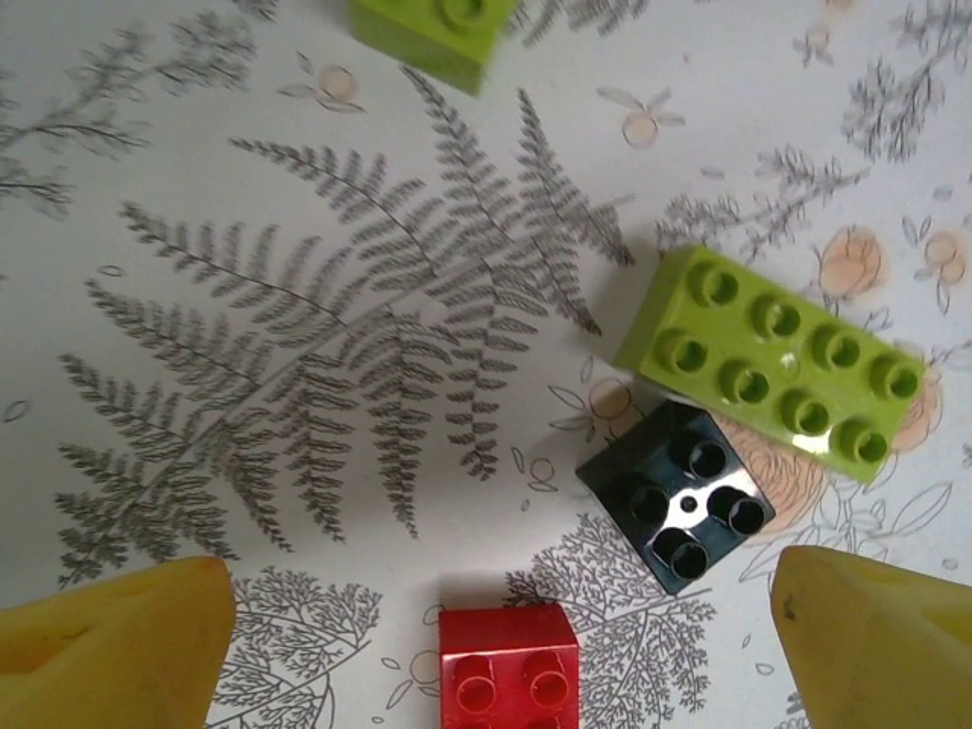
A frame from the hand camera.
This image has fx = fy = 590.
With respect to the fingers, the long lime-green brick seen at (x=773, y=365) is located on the right.
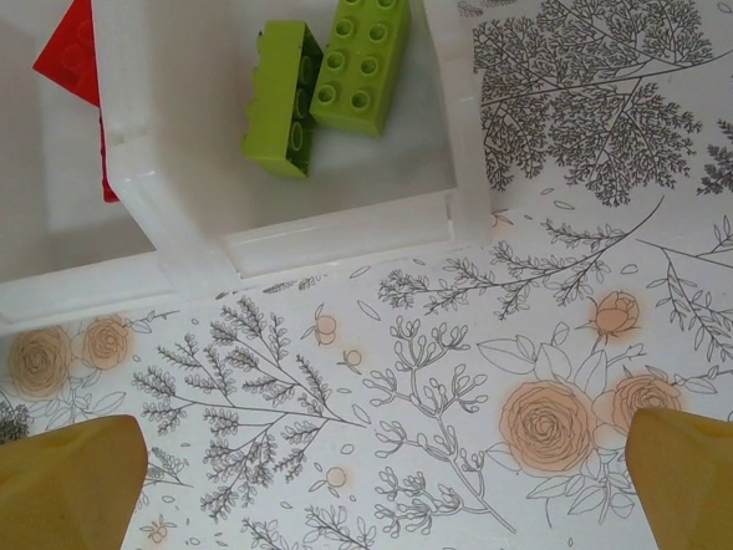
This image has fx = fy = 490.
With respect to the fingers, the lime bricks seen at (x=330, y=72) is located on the left.
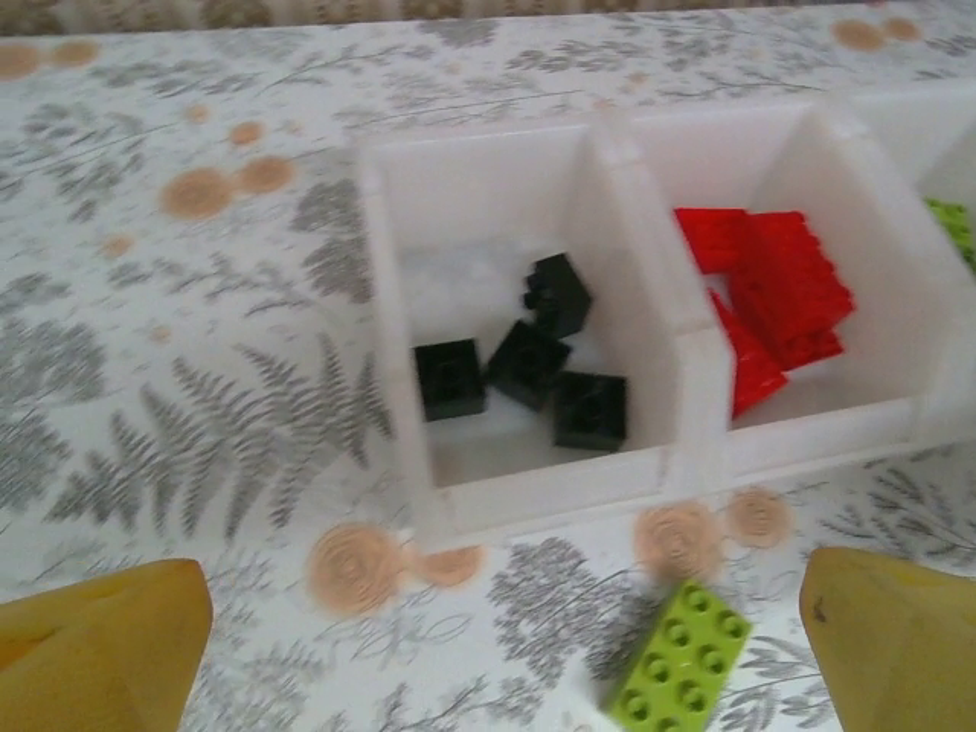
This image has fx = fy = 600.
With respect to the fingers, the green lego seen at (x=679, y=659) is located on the right.
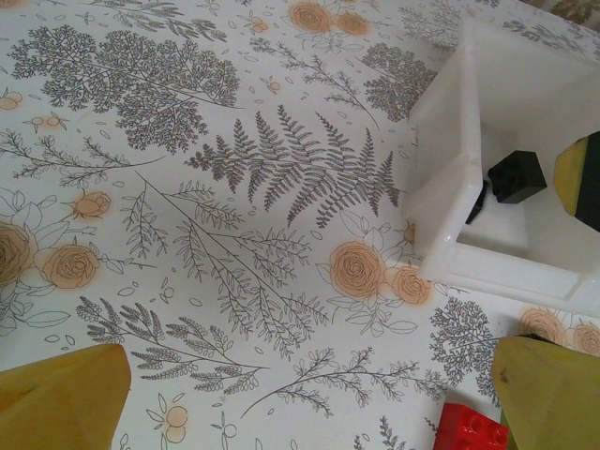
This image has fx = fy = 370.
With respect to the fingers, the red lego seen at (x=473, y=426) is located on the right.
